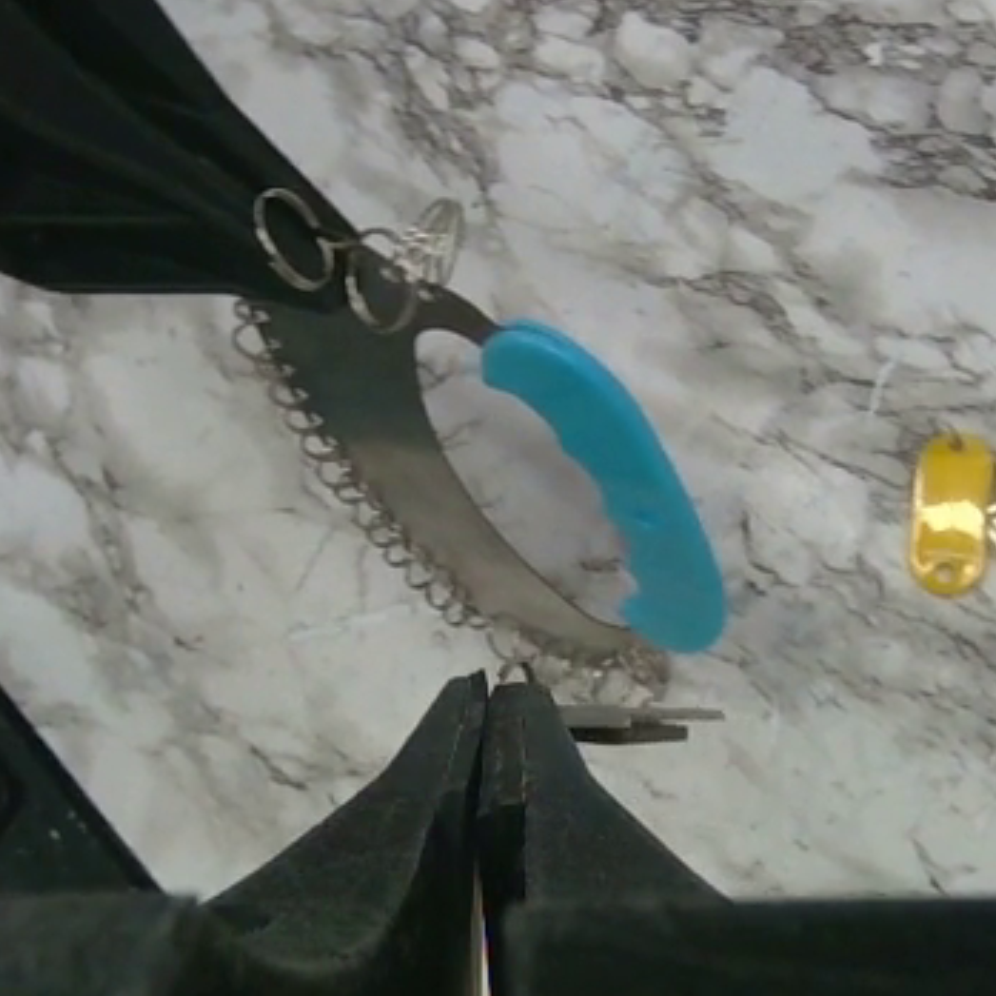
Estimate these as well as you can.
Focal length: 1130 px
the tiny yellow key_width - 20 millimeters
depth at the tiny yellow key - 334 millimeters
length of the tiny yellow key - 48 millimeters
